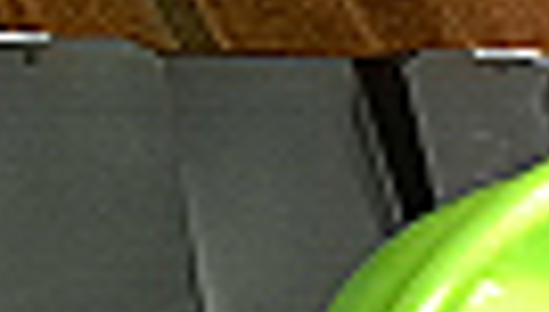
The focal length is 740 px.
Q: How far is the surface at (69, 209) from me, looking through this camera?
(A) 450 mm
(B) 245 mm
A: (A)
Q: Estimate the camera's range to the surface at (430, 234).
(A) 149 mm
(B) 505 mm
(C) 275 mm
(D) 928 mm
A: (A)
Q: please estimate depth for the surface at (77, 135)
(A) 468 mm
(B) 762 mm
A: (A)
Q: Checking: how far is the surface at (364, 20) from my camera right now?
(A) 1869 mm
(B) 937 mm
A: (B)
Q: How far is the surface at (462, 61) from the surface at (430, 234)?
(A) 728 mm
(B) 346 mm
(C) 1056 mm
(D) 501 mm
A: (D)
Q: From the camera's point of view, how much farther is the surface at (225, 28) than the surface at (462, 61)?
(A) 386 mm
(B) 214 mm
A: (B)
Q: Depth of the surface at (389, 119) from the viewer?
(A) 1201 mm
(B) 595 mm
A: (B)
